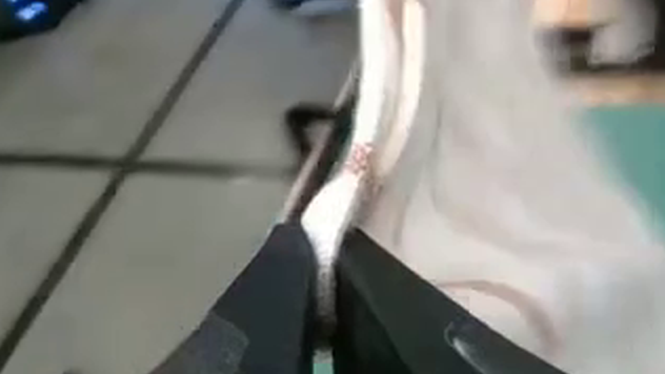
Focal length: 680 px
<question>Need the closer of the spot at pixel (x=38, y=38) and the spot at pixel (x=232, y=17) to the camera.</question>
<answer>spot at pixel (x=232, y=17)</answer>
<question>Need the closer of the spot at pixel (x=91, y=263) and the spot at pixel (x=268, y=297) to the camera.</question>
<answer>spot at pixel (x=268, y=297)</answer>
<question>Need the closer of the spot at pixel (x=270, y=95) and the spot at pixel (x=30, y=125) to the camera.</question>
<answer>spot at pixel (x=270, y=95)</answer>
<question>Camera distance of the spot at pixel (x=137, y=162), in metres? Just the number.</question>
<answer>2.59</answer>
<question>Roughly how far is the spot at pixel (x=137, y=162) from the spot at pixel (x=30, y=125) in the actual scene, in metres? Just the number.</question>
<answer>0.83</answer>
